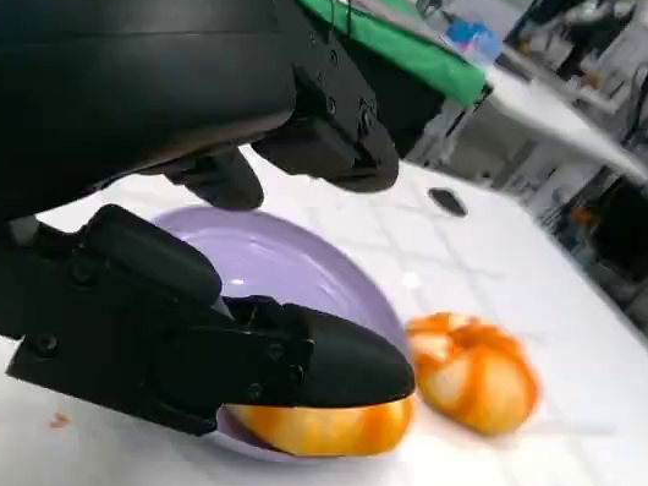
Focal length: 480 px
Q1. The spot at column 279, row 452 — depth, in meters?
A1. 0.236

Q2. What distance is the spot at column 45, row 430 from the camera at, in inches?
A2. 8.4

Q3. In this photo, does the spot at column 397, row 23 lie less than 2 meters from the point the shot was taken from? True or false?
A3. true

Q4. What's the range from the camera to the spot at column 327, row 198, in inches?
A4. 20.0

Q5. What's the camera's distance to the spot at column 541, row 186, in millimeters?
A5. 2382

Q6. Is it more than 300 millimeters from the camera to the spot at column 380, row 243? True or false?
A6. true

